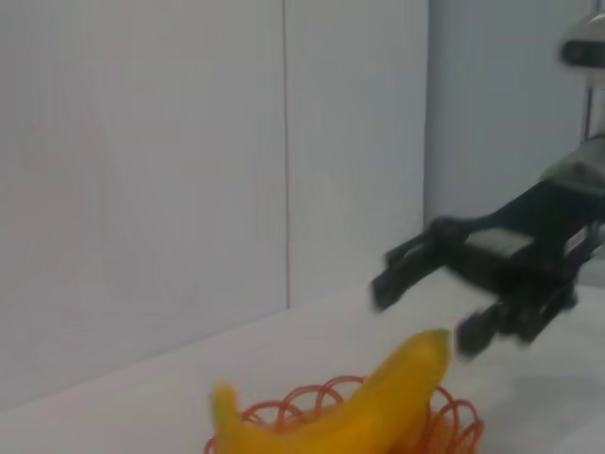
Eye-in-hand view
Work out how far the spot at pixel (181, 225) is from the camera's viewpoint. (in millimetres)

590

Please report the distance between the lens and the spot at pixel (501, 184). (in millimetres)

927

Does the camera see the spot at pixel (27, 130) from a shorter distance than the spot at pixel (425, 418)? True or false?

false

Work out how far the spot at pixel (303, 113) is from the camera's viewpoint. (in millimetres)

724

Find the distance between the spot at pixel (260, 376) and the camera. (in millimetres)

530

So how far away from us is the spot at pixel (342, 192) in this picture? (in millimetres)

807

Length of the straight line joining the spot at pixel (181, 225) and the spot at pixel (501, 184)? (in millimetres)

563

